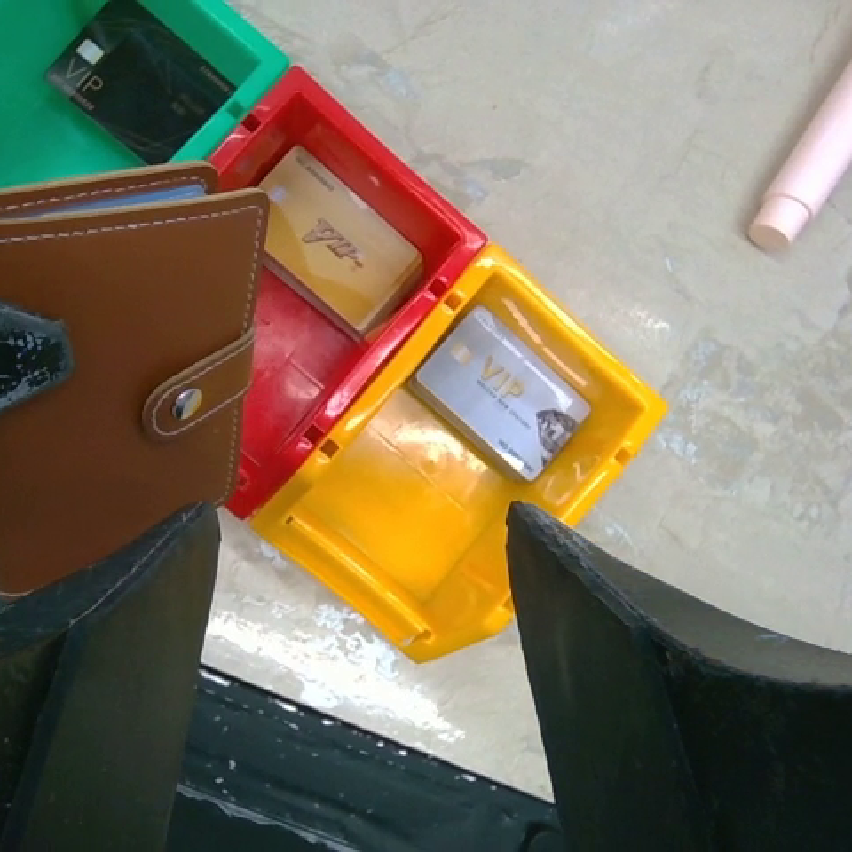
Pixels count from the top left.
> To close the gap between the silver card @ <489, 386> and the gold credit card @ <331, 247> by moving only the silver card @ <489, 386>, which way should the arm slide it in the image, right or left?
left
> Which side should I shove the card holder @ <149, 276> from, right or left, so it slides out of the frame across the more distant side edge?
left
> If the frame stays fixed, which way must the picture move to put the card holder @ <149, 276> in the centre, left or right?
right
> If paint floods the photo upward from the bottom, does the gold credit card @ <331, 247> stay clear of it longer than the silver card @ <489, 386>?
yes
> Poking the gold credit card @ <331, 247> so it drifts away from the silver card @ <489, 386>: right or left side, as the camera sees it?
right
